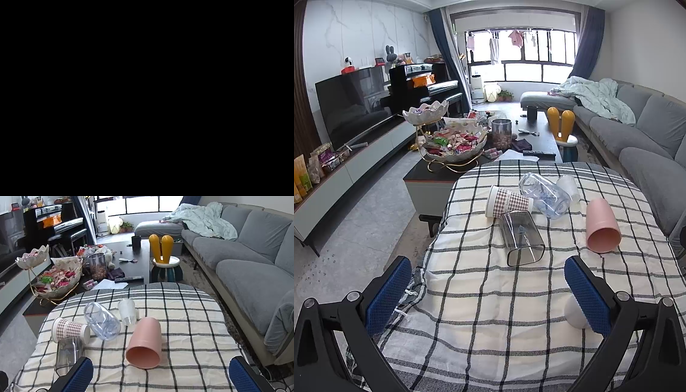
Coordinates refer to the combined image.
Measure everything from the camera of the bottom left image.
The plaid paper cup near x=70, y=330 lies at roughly 361 mm from the camera.
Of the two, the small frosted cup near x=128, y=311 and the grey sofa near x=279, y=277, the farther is the grey sofa.
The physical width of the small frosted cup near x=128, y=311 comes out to 46 mm.
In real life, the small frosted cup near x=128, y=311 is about 80 mm long.
